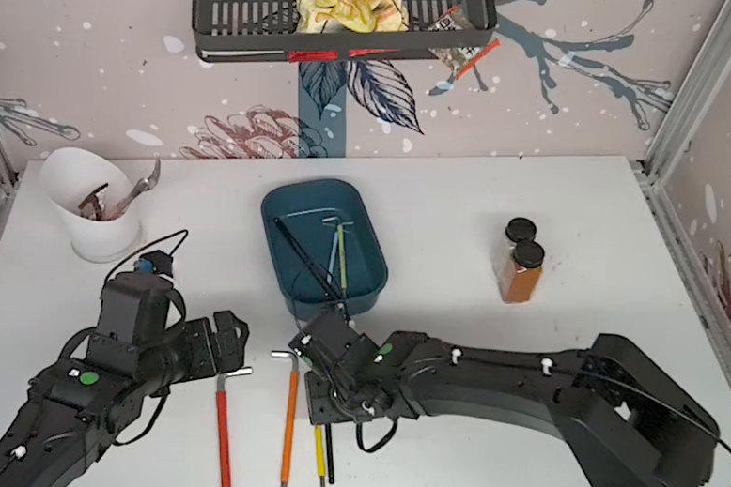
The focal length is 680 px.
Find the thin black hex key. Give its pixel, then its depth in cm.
(327, 288), 106.2 cm
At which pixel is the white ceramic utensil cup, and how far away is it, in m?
(91, 192), 1.049 m
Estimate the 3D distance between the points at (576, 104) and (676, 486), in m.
0.854
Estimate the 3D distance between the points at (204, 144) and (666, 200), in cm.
85.1
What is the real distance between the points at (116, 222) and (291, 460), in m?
0.439
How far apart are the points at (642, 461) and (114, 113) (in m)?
0.979
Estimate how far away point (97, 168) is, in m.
1.063
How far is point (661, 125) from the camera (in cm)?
120.8
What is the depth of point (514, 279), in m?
1.010
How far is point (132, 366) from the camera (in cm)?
62.7
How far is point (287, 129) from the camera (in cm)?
123.7
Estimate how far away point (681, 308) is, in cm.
104.6
